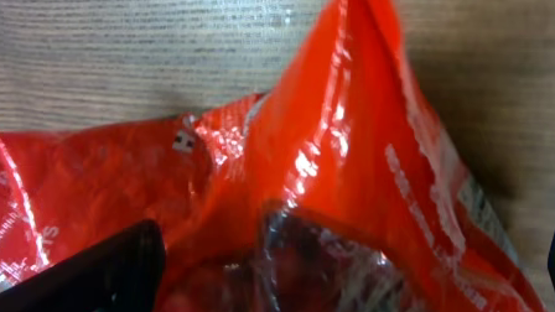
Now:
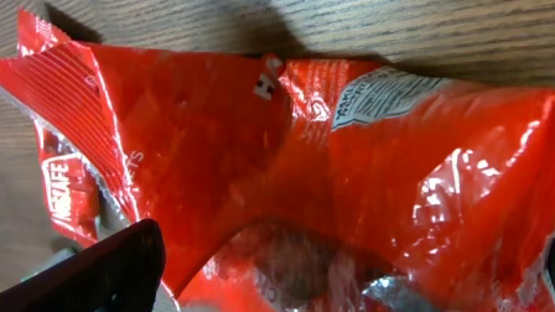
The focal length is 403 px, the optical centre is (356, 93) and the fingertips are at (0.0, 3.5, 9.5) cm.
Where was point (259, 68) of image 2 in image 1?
[176, 126]
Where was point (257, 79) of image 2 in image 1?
[174, 136]
